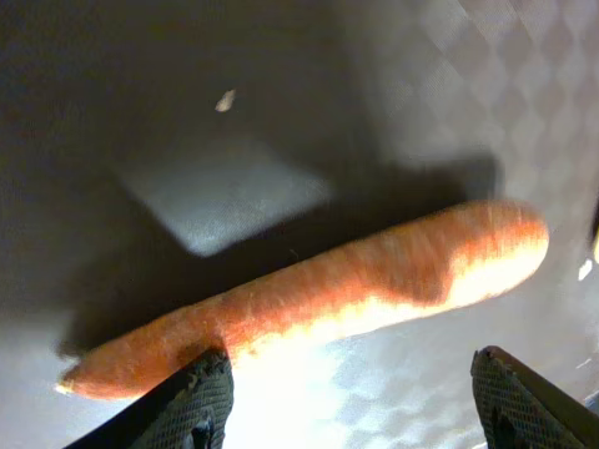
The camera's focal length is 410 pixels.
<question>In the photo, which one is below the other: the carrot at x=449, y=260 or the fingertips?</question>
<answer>In the photo, the fingertips are below the carrot at x=449, y=260.</answer>
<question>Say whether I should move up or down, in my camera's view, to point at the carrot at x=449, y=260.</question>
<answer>In the picture, up.</answer>
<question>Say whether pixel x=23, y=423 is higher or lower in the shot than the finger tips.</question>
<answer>Pixel x=23, y=423 is lower in the shot.</answer>
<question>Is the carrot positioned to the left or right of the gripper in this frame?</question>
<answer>Right for the carrot.</answer>
